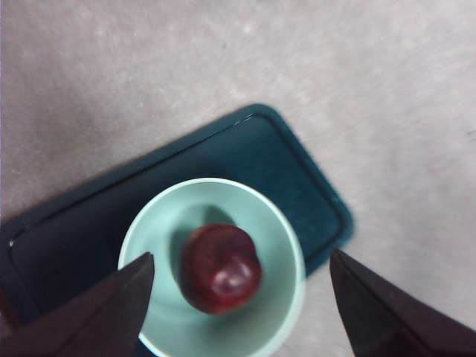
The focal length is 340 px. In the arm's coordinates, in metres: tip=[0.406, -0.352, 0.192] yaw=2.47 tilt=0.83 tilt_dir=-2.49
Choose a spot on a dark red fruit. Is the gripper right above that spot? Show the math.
Dark red fruit: at (220, 267)
Where the gripper would land: (203, 294)
Offset right in the image ≈ 0.009 m
Offset up in the image ≈ 0.016 m
Image right, in the arm's axes = (cos(yaw), sin(yaw)) = (cos(2.47), sin(2.47)) = (-0.783, 0.622)
Image up, in the arm's axes = (-sin(yaw), cos(yaw)) = (-0.622, -0.783)
Move = offset right · image right + offset up · image up = 0.009 · (-0.783, 0.622) + 0.016 · (-0.622, -0.783) = (-0.017, -0.007) m
Target = tip + move = (0.406, -0.352) + (-0.017, -0.007) = (0.389, -0.359) m
Length of the move = √((-0.017)² + (-0.007)²) = 0.018 m
Lined up (within 0.02 m)? 0.018 < 0.02, so yes
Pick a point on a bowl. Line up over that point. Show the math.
Bowl: at (233, 204)
Where the gripper would land: (203, 294)
Offset right in the image ≈ 0.025 m
Offset up in the image ≈ 0.072 m
Image right, in the arm's axes = (cos(yaw), sin(yaw)) = (cos(2.47), sin(2.47)) = (-0.783, 0.622)
Image up, in the arm's axes = (-sin(yaw), cos(yaw)) = (-0.622, -0.783)
Move = offset right · image right + offset up · image up = 0.025 · (-0.783, 0.622) + 0.072 · (-0.622, -0.783) = (-0.064, -0.041) m
Target = tip + move = (0.406, -0.352) + (-0.064, -0.041) = (0.342, -0.393) m
Length of the move = √((-0.064)² + (-0.041)²) = 0.076 m
Lined up before moving (within 0.02 m)? 0.076 ≥ 0.02, so no
